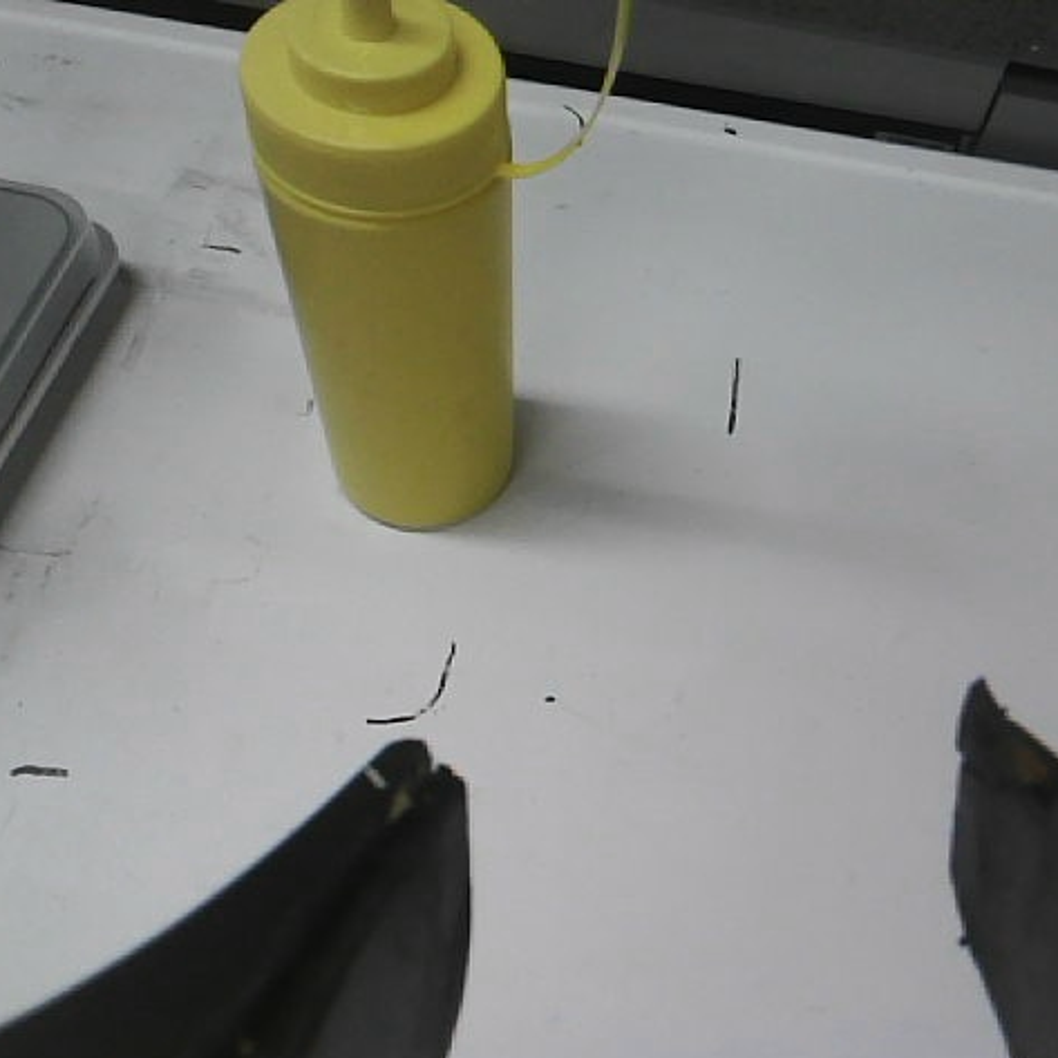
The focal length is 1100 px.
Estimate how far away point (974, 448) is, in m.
0.435
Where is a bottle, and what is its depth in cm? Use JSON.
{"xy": [379, 124], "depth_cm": 24.8}
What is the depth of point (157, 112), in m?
0.471
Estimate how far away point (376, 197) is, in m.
0.256
